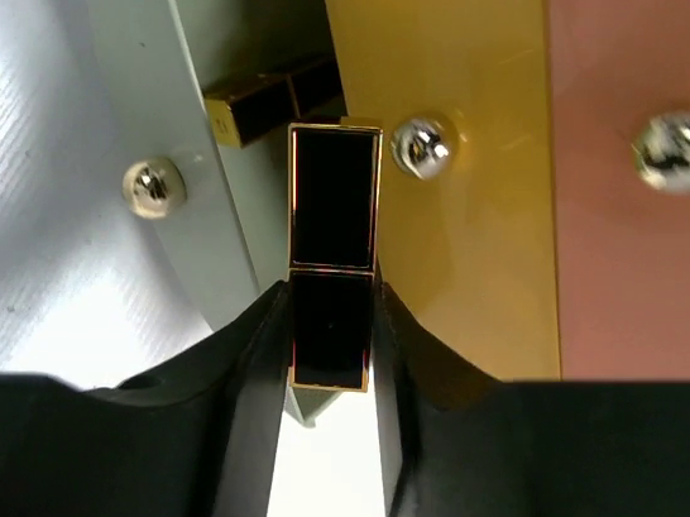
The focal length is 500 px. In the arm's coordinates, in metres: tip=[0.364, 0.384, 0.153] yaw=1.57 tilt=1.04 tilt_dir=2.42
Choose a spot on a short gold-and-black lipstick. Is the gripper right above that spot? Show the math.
Short gold-and-black lipstick: at (334, 258)
Spot straight below the gripper: (227, 264)
Offset right in the picture: about -0.012 m (as if seen from straight overhead; perspective puts the point's pixel right of the landing spot)
Offset up in the picture: about 0.014 m
Picture right, in the arm's axes = (cos(yaw), sin(yaw)) = (cos(1.57), sin(1.57)) = (0.001, 1.000)
Picture up, in the arm's axes = (-sin(yaw), cos(yaw)) = (-1.000, 0.001)
Move = offset right * picture right + offset up * picture up = -0.012 * (0.001, 1.000) + 0.014 * (-1.000, 0.001) = (-0.014, -0.012) m
New position = tip + move = (0.364, 0.384) + (-0.014, -0.012) = (0.350, 0.372) m
Distance to move = sqrt((-0.014)^2 + (-0.012)^2) = 0.018 m
Lined up (within 0.02 m)? 0.018 < 0.02, so yes
